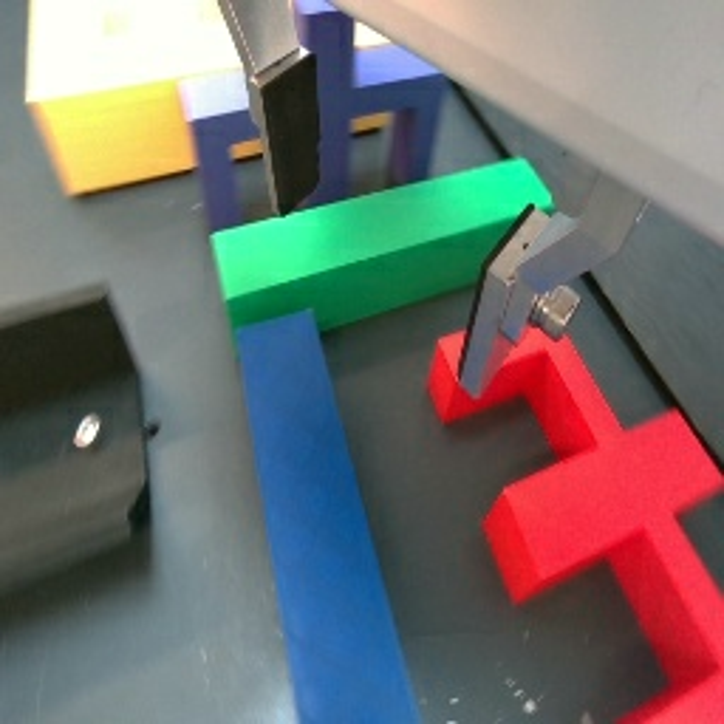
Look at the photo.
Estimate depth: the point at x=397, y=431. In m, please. I'd estimate 0.229 metres.
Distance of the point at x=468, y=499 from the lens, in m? 0.215 metres.
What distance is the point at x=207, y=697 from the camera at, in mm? Roughly 170 millimetres.
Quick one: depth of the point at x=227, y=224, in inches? The depth is 10.8 inches.
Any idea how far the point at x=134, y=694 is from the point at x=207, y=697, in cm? ~2.8 centimetres
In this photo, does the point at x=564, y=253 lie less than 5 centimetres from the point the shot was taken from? No
